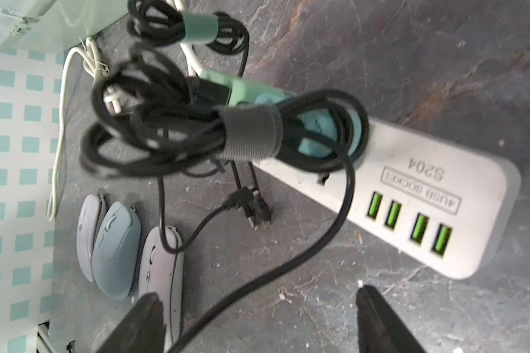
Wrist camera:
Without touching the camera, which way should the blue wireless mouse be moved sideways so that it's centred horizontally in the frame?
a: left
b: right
b
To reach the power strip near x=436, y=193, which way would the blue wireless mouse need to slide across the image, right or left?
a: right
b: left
a
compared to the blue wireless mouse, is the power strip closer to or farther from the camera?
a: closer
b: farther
a
